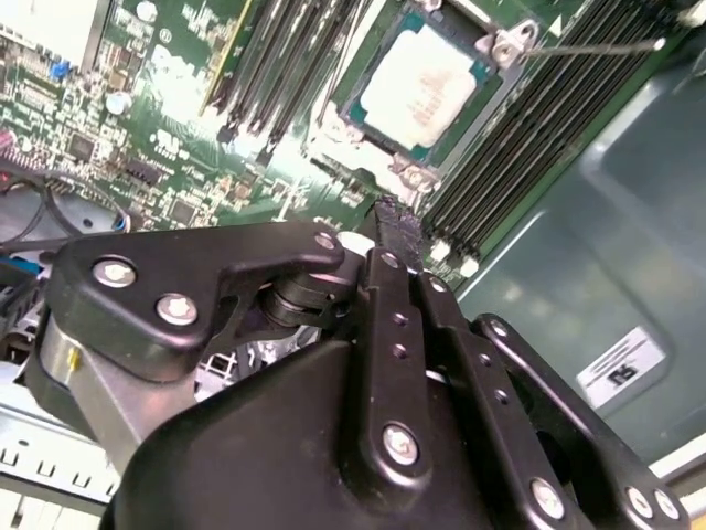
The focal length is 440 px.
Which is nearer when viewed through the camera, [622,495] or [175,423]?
[175,423]

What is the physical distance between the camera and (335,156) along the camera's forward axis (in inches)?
8.65

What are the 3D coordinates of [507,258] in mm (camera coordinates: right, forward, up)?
(87, 243, 2)

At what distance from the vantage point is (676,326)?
14.3cm

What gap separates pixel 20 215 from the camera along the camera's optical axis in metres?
0.241

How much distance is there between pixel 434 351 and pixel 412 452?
0.043 m

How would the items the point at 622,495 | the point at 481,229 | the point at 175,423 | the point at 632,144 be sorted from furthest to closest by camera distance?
the point at 481,229
the point at 632,144
the point at 622,495
the point at 175,423

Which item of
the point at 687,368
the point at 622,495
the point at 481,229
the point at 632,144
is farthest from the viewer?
the point at 481,229

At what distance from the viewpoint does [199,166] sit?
230mm

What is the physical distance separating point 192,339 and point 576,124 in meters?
0.215

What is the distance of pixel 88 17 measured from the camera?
0.609 feet

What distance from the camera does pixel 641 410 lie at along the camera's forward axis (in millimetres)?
139

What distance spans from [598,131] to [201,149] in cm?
20.2

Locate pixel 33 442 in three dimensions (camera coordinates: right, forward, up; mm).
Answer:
(-164, 224, -93)

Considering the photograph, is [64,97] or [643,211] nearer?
[643,211]

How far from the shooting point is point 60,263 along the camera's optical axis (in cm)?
6.7

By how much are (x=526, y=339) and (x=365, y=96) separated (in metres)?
0.135

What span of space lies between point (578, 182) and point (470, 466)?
0.189 m

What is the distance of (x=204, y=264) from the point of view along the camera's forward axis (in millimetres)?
83

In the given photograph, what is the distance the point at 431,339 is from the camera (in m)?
0.106

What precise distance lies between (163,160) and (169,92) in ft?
0.118

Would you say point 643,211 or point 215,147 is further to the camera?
point 215,147

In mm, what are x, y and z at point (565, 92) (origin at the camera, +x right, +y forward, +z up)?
(102, 207, 81)
